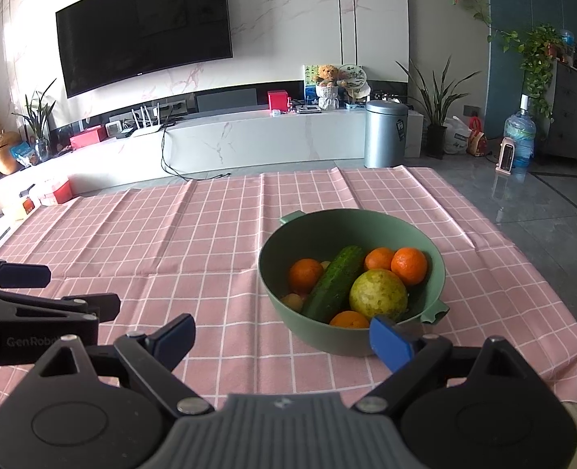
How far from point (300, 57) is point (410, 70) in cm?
79.3

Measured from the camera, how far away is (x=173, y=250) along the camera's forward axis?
0.475 metres

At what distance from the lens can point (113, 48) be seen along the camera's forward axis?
1.452 m

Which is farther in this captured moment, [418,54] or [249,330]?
[418,54]

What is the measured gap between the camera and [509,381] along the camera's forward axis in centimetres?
5.4

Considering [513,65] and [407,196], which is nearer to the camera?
[407,196]

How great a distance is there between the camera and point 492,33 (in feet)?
5.262

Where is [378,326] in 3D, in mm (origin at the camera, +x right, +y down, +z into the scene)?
(37, 38, 118)

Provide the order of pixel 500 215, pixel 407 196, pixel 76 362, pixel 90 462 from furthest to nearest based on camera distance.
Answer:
1. pixel 500 215
2. pixel 407 196
3. pixel 76 362
4. pixel 90 462

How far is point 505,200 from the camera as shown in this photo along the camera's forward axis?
1.421m

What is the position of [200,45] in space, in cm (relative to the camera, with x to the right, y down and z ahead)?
(-53.5, -116.9, 155.2)

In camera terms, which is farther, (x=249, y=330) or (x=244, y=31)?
(x=244, y=31)

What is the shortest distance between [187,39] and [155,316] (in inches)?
71.09

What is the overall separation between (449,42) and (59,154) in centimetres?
299.9

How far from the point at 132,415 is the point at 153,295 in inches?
14.83

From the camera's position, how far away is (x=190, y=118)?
6.212 feet

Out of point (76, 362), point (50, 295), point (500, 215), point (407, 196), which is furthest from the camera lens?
point (500, 215)

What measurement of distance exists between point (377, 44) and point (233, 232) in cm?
190.4

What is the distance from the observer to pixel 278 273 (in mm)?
350

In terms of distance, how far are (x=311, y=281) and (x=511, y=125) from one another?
2.414 metres

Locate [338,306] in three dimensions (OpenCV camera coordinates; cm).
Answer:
(5.3, 7.6, 31.3)

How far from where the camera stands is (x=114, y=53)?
4.833 ft

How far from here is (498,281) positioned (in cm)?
36.7
